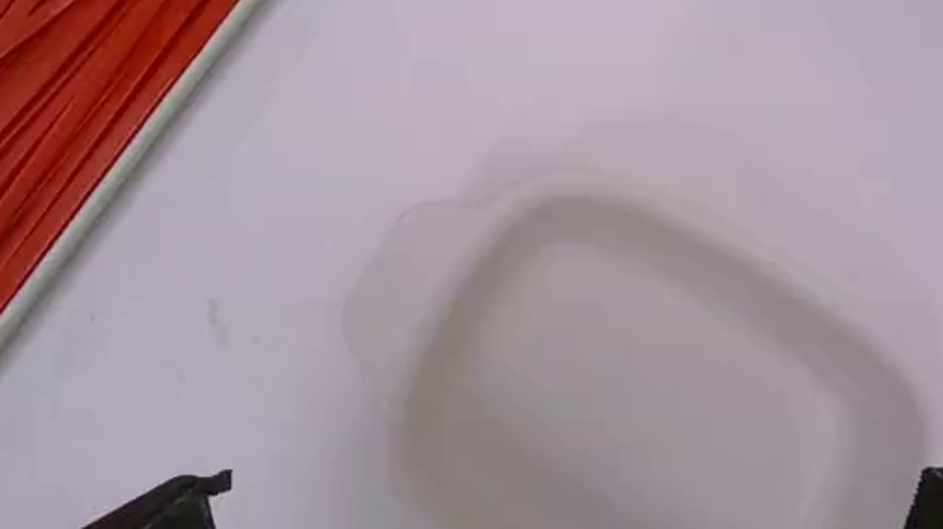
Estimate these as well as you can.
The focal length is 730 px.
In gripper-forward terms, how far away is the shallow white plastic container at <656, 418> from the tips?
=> roughly 15.8 cm
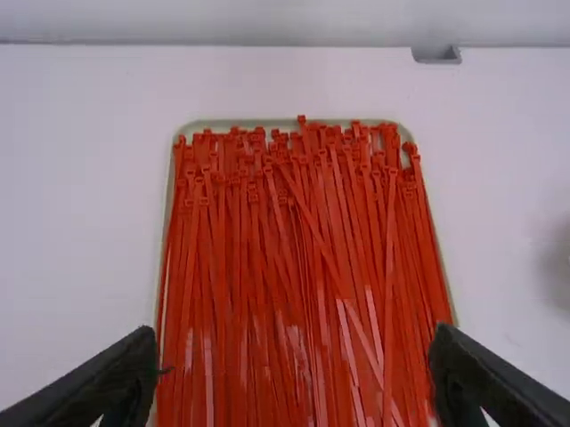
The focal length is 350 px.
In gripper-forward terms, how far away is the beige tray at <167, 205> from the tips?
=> roughly 23.7 cm
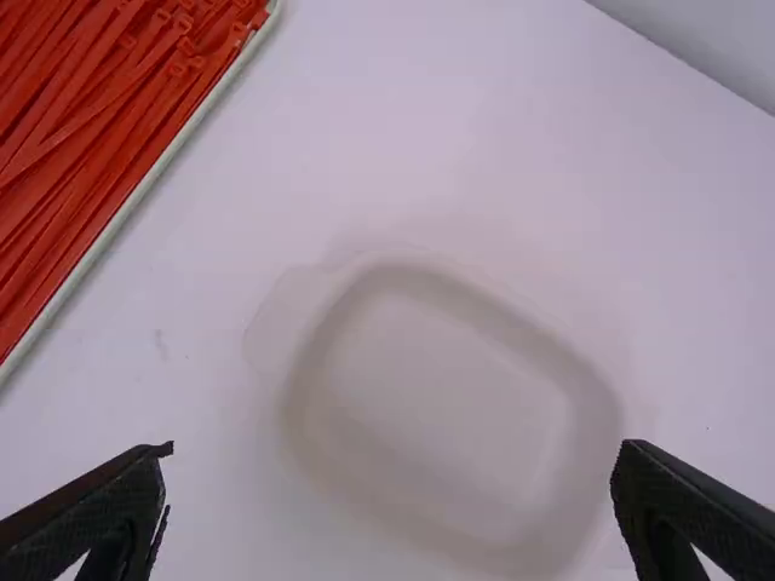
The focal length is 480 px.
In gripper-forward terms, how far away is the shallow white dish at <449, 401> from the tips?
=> roughly 16.1 cm
